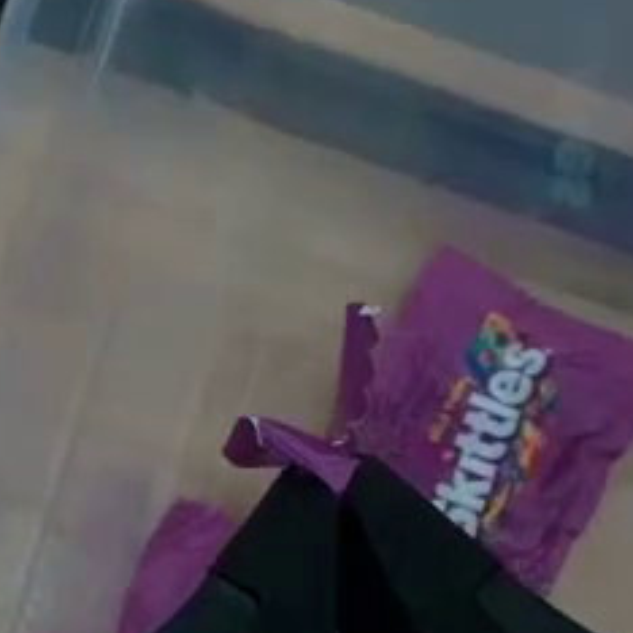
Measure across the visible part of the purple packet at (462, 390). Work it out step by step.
Real size ≈ 7.2 cm
Endpoints: (377, 340), (607, 477)
Size in the image = √((607 - 377)² + (477 - 340)²) = 268 px
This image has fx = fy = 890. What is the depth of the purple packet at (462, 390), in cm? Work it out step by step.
Depth = focal length × real size / size in the image = 890 × 7.2 / 268 = 23.9 cm
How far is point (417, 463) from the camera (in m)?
0.23
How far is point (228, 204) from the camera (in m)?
0.25
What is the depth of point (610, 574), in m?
0.24
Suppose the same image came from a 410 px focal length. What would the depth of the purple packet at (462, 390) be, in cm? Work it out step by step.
Depth = focal length × real size / size in the image = 410 × 7.2 / 268 = 11.0 cm
